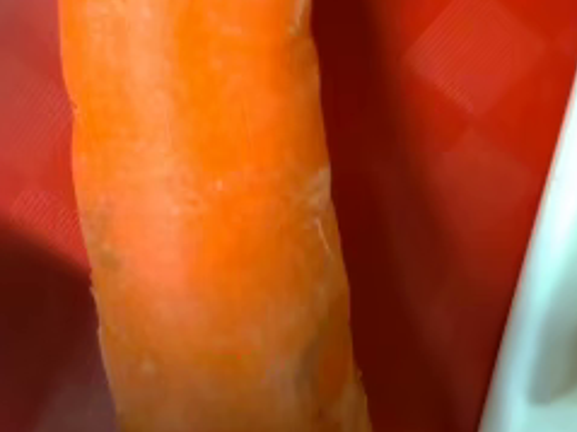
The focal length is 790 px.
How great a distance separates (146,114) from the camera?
6.8 cm

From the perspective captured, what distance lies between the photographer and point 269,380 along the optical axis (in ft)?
0.251

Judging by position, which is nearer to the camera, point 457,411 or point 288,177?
point 288,177

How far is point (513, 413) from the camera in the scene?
0.344 feet

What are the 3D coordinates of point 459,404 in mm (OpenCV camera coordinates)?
(24, 27, 111)

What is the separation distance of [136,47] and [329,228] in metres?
0.026

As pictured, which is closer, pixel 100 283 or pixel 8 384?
pixel 100 283

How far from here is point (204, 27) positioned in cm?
6.6

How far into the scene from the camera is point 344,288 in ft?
0.274

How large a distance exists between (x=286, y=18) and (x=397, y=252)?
39 mm

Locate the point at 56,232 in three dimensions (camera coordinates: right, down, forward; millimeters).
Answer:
(-28, 2, 95)

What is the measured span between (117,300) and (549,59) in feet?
0.174

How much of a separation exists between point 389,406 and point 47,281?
49 millimetres

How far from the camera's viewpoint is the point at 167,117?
0.068 metres

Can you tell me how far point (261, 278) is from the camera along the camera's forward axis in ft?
0.242

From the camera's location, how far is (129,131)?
2.73 inches

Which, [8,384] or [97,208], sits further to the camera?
[8,384]
